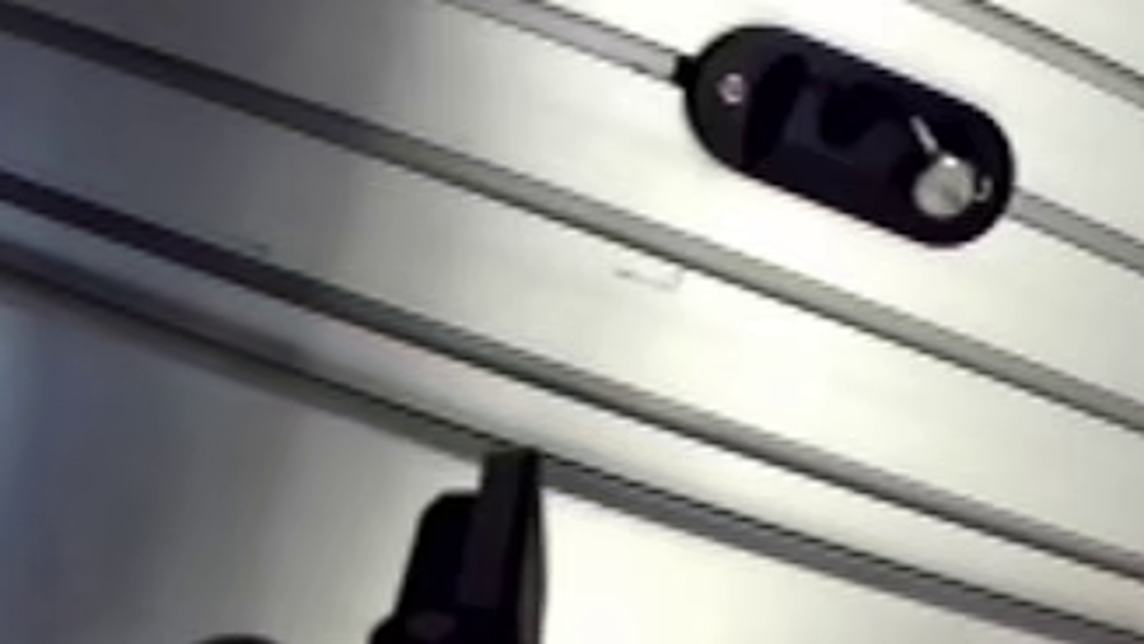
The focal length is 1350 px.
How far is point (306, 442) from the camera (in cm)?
39.5
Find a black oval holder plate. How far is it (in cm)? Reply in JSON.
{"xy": [802, 113], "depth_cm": 36.7}
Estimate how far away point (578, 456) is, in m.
0.419
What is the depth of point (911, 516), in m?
0.434
